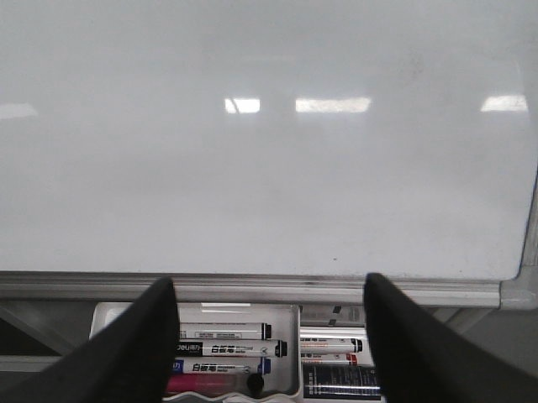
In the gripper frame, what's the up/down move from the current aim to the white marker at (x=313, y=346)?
A correction of 0.260 m down.

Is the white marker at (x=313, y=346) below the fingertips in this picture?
Yes.

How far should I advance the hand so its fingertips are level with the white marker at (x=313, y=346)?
The white marker at (x=313, y=346): 0.282 m.

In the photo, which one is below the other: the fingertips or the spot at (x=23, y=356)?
The spot at (x=23, y=356) appears below the fingertips in the photo.

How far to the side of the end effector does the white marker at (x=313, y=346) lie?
Roughly 0.050 m right for the white marker at (x=313, y=346).

